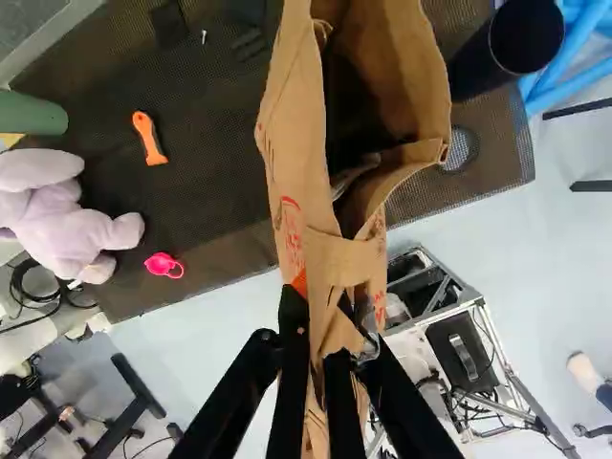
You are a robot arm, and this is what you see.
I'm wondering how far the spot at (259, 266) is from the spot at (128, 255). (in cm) 33.7 centimetres
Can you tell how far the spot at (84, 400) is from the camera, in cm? 172.4 centimetres
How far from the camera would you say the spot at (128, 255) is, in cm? 56.9 centimetres
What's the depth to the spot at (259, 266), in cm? 54.8 centimetres
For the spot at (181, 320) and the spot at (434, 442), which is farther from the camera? the spot at (181, 320)
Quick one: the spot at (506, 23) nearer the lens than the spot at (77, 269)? yes
